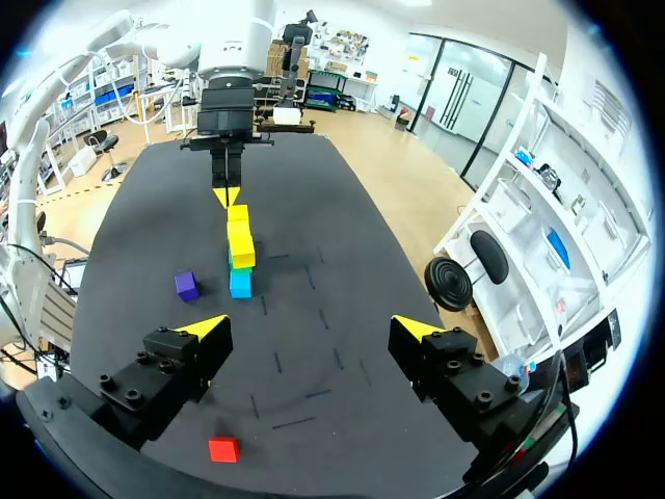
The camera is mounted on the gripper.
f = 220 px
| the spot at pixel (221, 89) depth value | 0.20 m |
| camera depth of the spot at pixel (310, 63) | 2.96 m |
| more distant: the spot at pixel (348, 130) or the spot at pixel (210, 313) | the spot at pixel (348, 130) |
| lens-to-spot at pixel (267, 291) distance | 0.33 m |
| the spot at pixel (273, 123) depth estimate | 2.40 m |
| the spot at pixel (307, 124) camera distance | 2.81 m |
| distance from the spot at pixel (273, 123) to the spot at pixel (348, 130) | 1.14 m |
